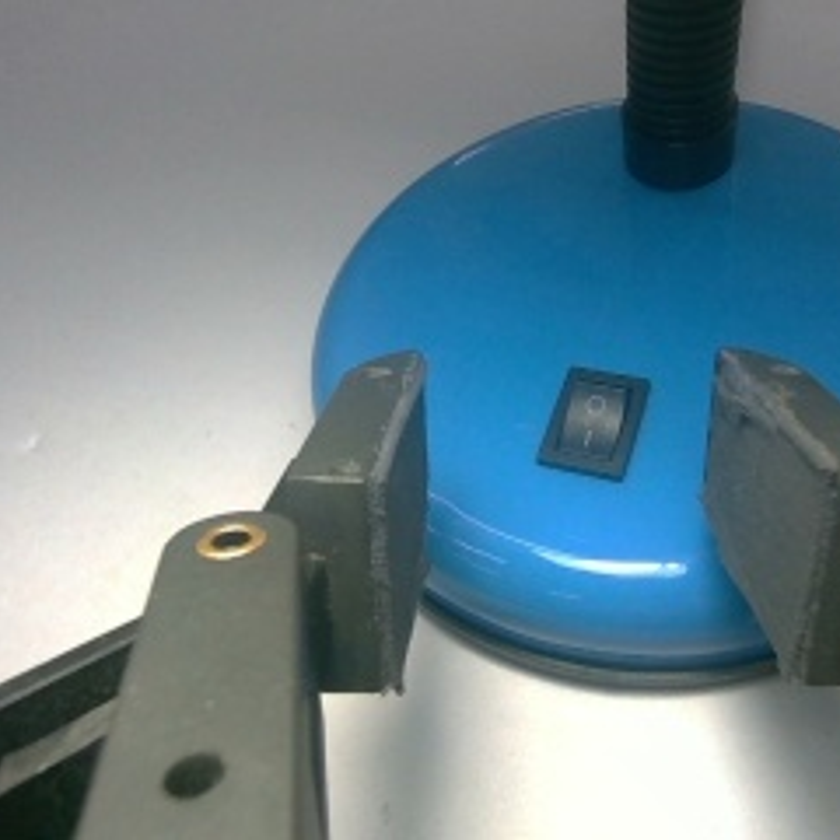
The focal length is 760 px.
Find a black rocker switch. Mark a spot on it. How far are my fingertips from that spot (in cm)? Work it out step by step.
Where the fingertips would meet: at (573, 463), depth ≈ 11.2 cm
Black rocker switch: at (600, 407), depth ≈ 13.3 cm
Forward = object depth - fingertip depth = 13.3 - 11.2 = 2.1 cm
Right of the fingertips ≈ 0.6 cm
Down from the fingertips ≈ -0.9 cm
Total distance = sqrt(forward^2 + right^2 + down^2) = sqrt(2.1^2 + 0.6^2 + (-0.9)^2) = 2.4 cm
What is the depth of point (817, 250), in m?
0.150
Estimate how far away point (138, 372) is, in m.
0.191
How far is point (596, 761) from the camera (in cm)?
12.7
